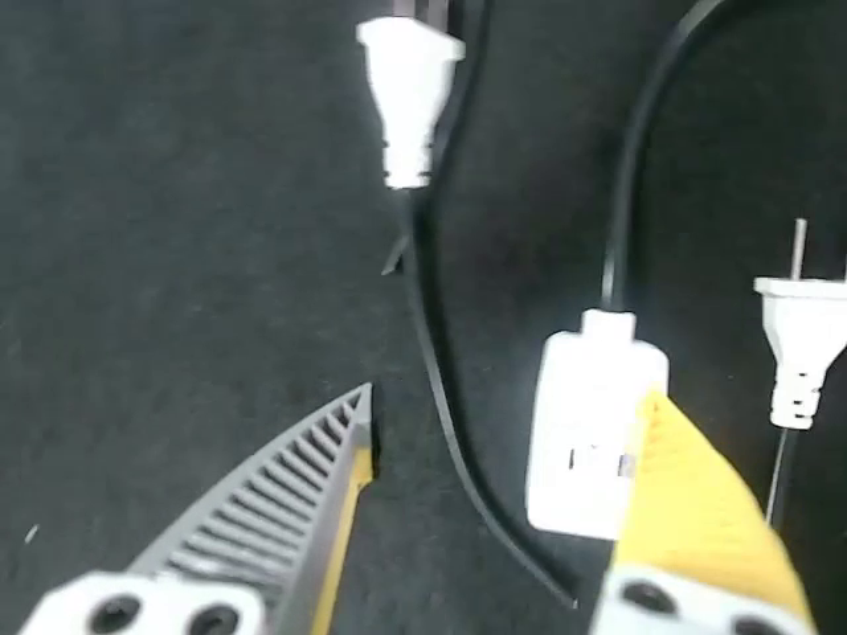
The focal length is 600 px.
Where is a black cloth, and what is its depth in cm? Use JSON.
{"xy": [199, 228], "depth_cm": 17.7}
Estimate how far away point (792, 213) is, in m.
0.155
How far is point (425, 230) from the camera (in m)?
0.168
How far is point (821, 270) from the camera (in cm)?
15.6
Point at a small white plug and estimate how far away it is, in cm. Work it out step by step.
Pixel: (803, 311)
Opposite edges: (795, 241), (816, 412)
Size in pixels = sqrt((816 - 795)**2 + (412 - 241)**2) = 172 px
Actual size ~ 4.4 cm
Distance = focal length * actual size / size in pixels = 600 * 4.4 / 172 = 15.3 cm
